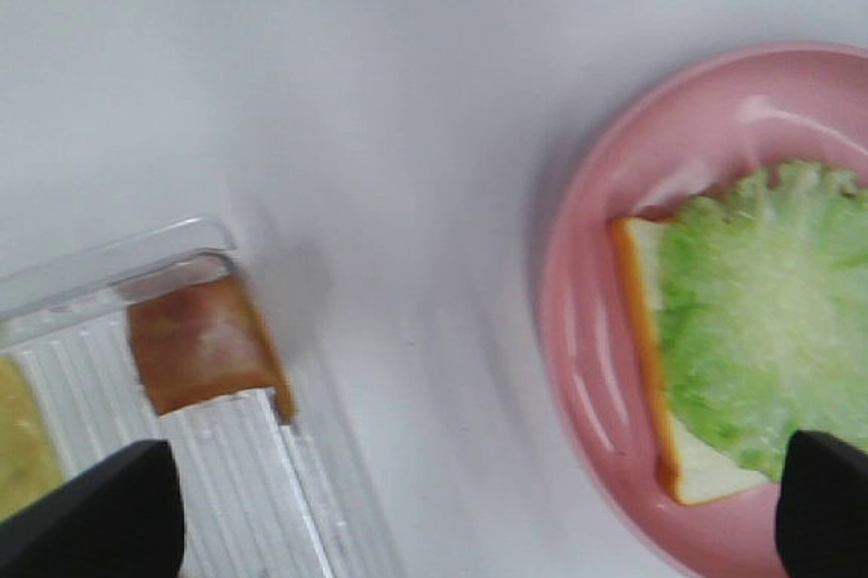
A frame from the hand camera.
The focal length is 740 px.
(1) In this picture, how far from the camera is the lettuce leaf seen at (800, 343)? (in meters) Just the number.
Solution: 0.283
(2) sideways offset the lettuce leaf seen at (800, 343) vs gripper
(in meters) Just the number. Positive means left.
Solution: -0.123
